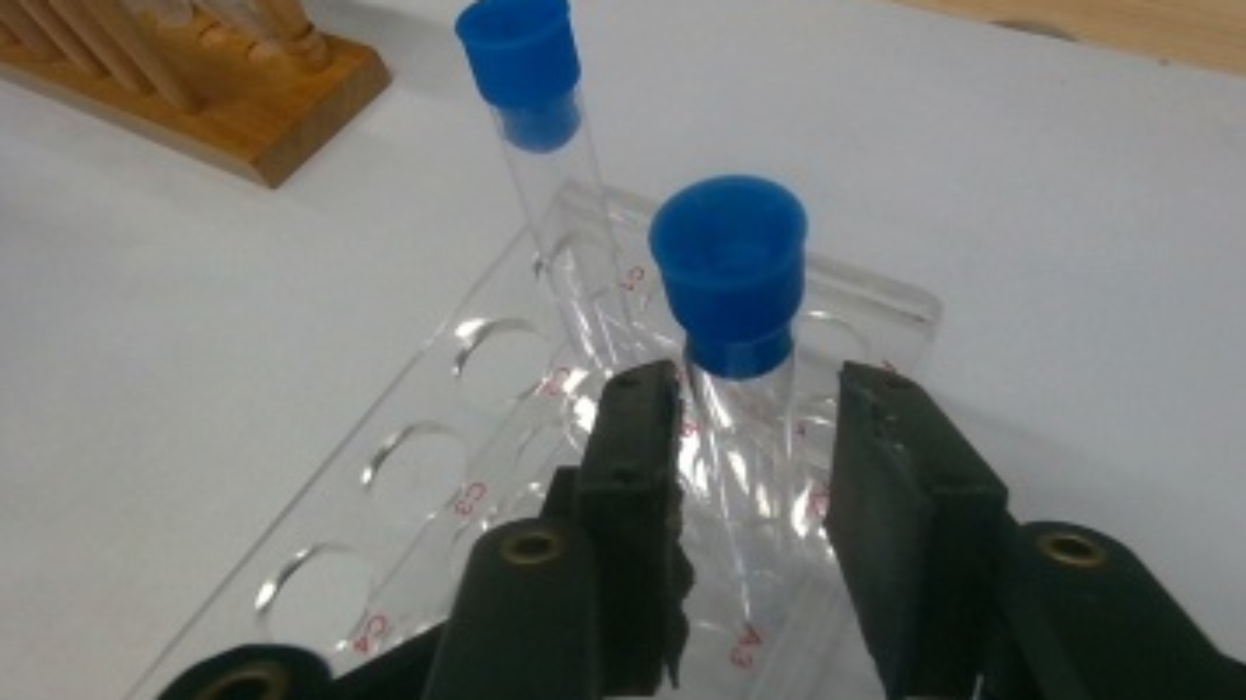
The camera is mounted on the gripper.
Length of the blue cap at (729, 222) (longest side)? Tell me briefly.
Measured end to end, the blue cap at (729, 222) is approximately 1.8 centimeters.
